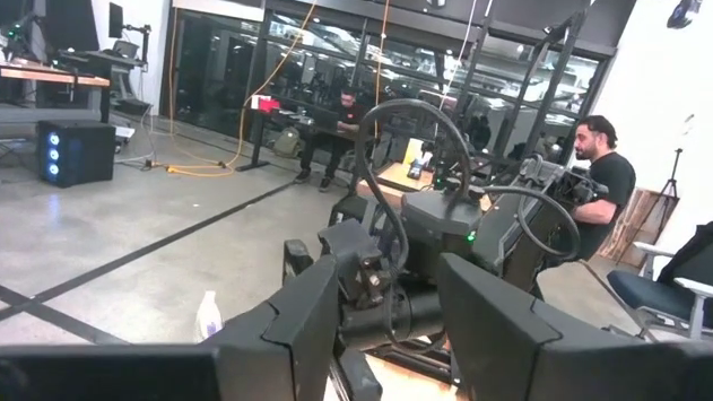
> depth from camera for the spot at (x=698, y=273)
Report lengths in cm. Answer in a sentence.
From the lens, the spot at (x=698, y=273) is about 214.1 cm away.
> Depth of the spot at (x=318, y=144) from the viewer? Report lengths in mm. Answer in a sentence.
The camera is separated from the spot at (x=318, y=144) by 4447 mm.
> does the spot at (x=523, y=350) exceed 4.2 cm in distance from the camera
yes
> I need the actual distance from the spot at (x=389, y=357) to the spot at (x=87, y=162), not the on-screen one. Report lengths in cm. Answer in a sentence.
distance from the spot at (x=389, y=357) to the spot at (x=87, y=162) is roughly 331.0 cm
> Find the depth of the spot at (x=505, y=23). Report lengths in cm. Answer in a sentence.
The range from the camera to the spot at (x=505, y=23) is 420.7 cm.
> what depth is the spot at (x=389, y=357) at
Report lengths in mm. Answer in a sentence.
The spot at (x=389, y=357) sits 666 mm from the camera.
